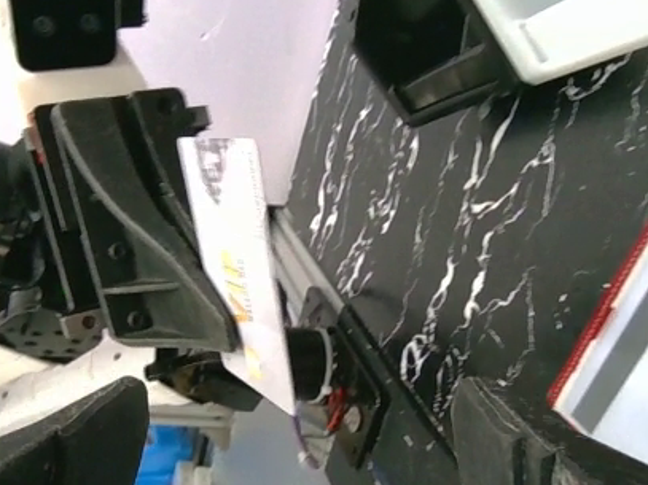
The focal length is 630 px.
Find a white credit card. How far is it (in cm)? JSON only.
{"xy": [222, 166], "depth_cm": 18.6}
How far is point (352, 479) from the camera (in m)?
0.484
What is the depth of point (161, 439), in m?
0.950
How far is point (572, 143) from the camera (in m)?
0.303
